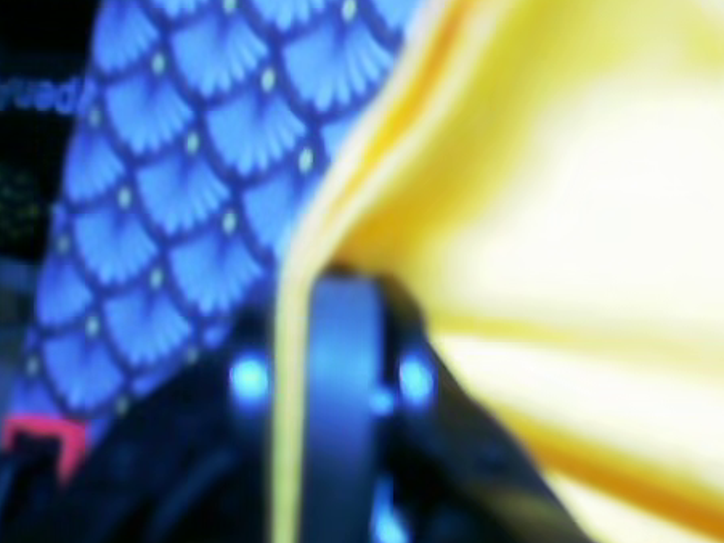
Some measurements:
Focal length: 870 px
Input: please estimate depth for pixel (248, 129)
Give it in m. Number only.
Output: 0.246
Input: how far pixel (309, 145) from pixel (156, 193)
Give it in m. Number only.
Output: 0.051
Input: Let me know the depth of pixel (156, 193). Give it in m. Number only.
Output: 0.257
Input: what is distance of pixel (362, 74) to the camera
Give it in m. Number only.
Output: 0.232
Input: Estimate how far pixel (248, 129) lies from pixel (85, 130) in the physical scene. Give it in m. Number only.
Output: 0.059
